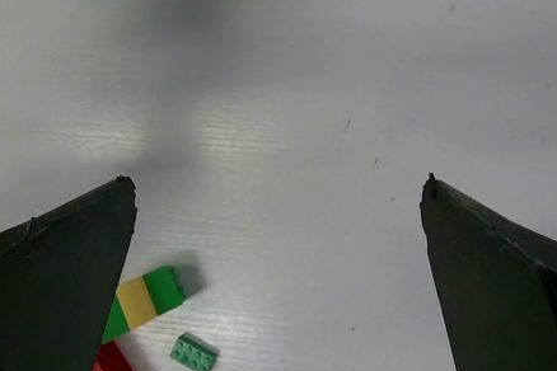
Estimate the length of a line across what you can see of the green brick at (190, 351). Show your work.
Actual span ≈ 3.5 cm
Opposite edges: (174, 342), (214, 365)
Span in pixels = √((214 - 174)² + (365 - 342)²) = 46 px
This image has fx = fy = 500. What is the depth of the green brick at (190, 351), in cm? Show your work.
Depth = focal length · actual span / span in pixels = 500 · 3.5 / 46 = 38.0 cm
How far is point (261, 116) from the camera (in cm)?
39.8
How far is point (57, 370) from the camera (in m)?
0.103
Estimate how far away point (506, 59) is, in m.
0.371
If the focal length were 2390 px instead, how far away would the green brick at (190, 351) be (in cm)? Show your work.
Depth = focal length · actual span / span in pixels = 2390 · 3.5 / 46 = 181.8 cm
